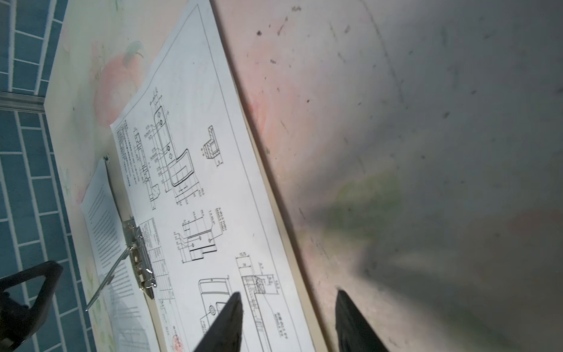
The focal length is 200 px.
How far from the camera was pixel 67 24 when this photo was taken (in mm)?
346

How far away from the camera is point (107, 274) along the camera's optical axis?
1.201 feet

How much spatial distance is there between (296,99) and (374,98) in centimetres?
4.1

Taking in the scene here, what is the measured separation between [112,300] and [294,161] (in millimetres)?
458

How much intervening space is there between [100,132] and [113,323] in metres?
0.336

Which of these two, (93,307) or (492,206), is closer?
(492,206)

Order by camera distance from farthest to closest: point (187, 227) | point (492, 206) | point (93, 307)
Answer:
point (93, 307) > point (187, 227) > point (492, 206)

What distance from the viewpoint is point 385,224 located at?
9.3 centimetres

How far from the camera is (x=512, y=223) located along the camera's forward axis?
69 mm

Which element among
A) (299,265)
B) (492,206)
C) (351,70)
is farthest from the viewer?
(299,265)

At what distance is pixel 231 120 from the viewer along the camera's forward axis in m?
0.145

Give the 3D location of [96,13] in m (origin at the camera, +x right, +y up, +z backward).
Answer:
(-0.234, 0.193, -0.270)

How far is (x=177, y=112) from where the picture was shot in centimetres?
18.3

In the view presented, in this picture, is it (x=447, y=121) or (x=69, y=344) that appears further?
(x=69, y=344)

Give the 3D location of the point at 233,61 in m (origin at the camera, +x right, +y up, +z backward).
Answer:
(-0.032, 0.072, -0.140)

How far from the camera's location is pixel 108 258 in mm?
349

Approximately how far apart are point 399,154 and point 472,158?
0.024 meters

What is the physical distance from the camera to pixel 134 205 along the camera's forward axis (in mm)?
256

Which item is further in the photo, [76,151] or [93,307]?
[93,307]

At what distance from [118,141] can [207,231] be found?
0.632ft

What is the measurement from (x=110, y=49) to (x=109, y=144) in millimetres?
113

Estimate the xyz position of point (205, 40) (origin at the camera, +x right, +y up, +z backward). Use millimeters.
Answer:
(-55, 93, -154)

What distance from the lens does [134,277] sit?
0.927 ft
